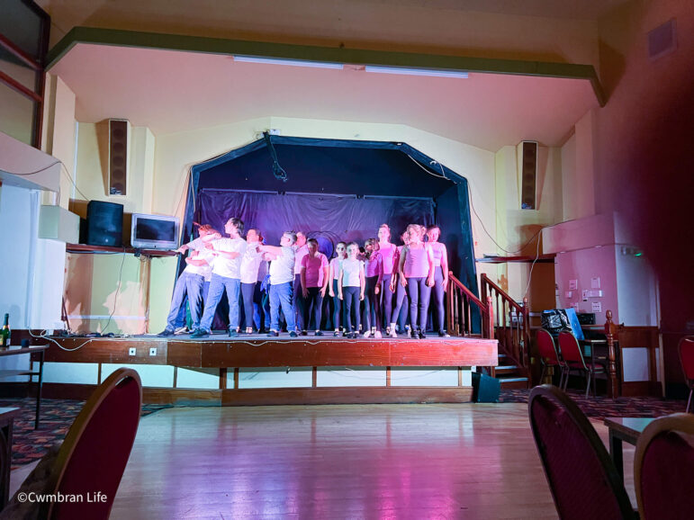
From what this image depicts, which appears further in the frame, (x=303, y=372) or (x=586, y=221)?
(x=586, y=221)

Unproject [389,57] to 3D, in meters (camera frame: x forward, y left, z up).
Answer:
(6.20, -0.60, 2.88)

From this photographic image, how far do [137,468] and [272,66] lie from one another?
17.5ft

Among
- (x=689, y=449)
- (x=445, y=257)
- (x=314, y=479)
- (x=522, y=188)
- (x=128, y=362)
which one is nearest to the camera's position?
(x=689, y=449)

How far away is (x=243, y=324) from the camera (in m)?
8.05

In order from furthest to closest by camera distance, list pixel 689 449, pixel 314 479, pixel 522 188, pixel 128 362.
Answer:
pixel 522 188, pixel 128 362, pixel 314 479, pixel 689 449

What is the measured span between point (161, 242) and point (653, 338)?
24.7 ft

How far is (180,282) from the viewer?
20.6ft

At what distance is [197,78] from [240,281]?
304 cm

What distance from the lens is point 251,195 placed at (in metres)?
8.38

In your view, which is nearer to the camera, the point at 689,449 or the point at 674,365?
the point at 689,449

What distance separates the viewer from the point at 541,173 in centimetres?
805

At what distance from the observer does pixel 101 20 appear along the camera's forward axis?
20.1 ft

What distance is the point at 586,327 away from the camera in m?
6.71

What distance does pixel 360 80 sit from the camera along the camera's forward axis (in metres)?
6.57

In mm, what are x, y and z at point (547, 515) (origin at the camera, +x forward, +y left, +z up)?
(2262, -1038, -1320)

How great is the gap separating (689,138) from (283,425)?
3.98m

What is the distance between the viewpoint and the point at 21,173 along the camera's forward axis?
5.43m

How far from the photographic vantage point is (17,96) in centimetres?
576

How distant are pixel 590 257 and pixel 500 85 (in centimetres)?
304

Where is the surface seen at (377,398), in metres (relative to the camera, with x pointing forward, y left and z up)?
(5.66, -0.40, -1.79)

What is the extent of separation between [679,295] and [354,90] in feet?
20.6
